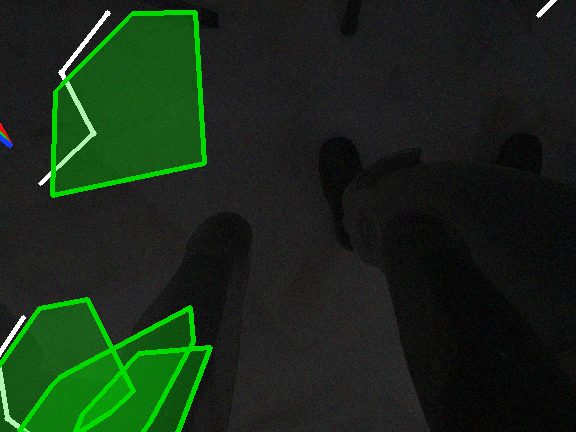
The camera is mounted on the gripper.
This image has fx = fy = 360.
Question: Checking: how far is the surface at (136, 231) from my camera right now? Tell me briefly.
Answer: The surface at (136, 231) is at a depth of 63.9 centimeters.

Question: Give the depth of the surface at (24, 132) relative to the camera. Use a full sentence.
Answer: Looking through the camera, the surface at (24, 132) is about 59.9 centimeters away.

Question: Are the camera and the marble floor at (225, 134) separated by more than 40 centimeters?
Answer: Yes

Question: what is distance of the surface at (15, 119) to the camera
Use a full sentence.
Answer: The z-distance from the camera to the surface at (15, 119) is 59.3 centimeters.

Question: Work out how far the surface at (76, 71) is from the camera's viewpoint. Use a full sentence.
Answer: The surface at (76, 71) lies at roughly 57.5 centimeters from the camera.

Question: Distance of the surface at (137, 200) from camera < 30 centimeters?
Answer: No

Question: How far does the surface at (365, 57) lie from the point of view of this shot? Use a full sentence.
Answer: The image puts the surface at (365, 57) at a depth of 57.1 centimeters.

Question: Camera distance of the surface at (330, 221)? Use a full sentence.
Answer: The z-distance from the camera to the surface at (330, 221) is 63.2 centimeters.

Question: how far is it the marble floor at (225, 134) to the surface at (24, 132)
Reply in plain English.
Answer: Straight-line distance, the marble floor at (225, 134) to the surface at (24, 132): 33.4 centimeters.

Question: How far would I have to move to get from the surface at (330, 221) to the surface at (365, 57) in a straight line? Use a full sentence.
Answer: The distance separating the surface at (330, 221) and the surface at (365, 57) is roughly 27.2 centimeters.

